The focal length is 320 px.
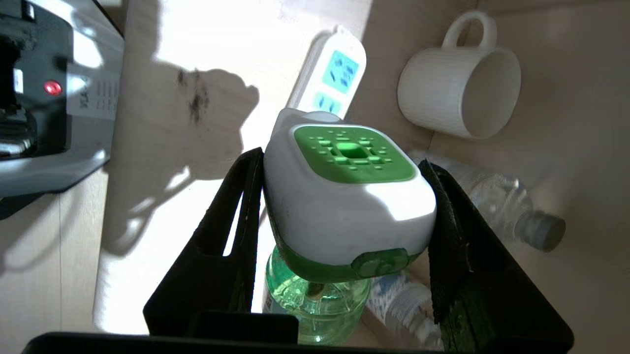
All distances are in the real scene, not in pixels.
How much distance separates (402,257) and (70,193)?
1.157 m

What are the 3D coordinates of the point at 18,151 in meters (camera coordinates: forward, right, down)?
(0.731, -0.692, -0.064)

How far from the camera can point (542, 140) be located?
32.6 centimetres

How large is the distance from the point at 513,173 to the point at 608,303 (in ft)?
0.461

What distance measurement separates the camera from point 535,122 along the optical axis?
0.334 m

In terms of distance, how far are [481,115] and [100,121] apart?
29.43 inches

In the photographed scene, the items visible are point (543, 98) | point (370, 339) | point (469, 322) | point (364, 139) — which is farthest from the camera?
point (370, 339)

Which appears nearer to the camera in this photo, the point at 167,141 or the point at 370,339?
the point at 167,141

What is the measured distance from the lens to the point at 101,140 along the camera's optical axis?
27.80 inches

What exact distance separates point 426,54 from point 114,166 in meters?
0.341

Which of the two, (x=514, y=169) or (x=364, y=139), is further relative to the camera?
(x=514, y=169)

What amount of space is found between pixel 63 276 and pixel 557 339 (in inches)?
52.61

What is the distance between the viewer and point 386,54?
1.194 feet

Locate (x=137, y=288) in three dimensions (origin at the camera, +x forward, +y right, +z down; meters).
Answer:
(0.317, -0.180, 0.110)

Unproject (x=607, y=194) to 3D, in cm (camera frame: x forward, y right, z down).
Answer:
(27.5, 25.5, 1.4)

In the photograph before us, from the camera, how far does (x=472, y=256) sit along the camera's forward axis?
0.086 meters

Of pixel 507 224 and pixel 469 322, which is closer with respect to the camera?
pixel 469 322

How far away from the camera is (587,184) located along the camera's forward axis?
11.34 inches

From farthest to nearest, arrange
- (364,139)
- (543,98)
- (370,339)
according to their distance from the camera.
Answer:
(370,339)
(543,98)
(364,139)

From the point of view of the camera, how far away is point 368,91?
369 mm

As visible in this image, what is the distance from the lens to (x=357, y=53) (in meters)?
0.312

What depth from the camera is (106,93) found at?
27.33 inches

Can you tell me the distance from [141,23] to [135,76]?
0.042 meters
